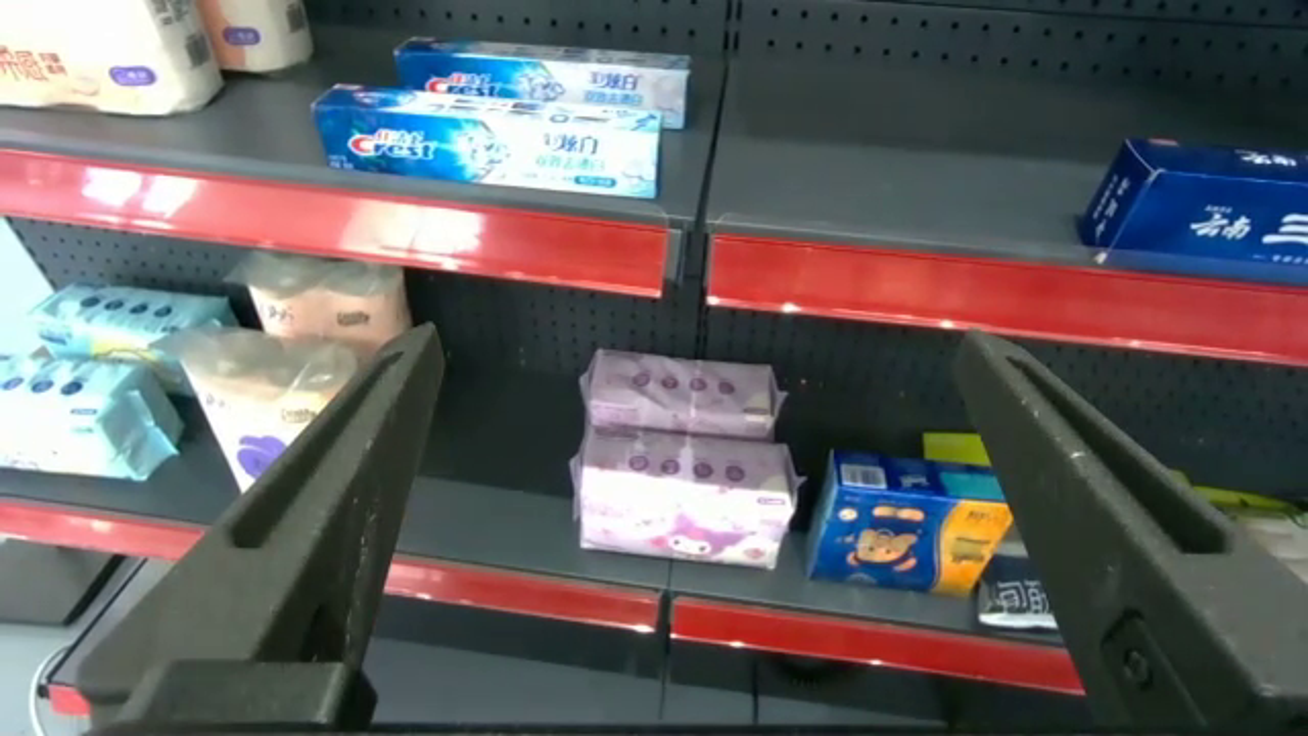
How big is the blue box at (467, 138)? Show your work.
True size ≈ 19.5 cm
Endpoints: (318, 126), (656, 155)
Size in the image = √((656 − 318)² + (155 − 126)²) = 339 px
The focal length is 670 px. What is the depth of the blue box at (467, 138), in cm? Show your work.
Depth = focal length × true size ÷ size in the image = 670 × 19.5 ÷ 339 = 38.5 cm
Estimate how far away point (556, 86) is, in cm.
45.0
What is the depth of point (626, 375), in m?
0.728
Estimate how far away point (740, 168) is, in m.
0.427
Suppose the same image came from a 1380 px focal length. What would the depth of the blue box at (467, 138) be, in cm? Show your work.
Depth = focal length × true size ÷ size in the image = 1380 × 19.5 ÷ 339 = 79.4 cm
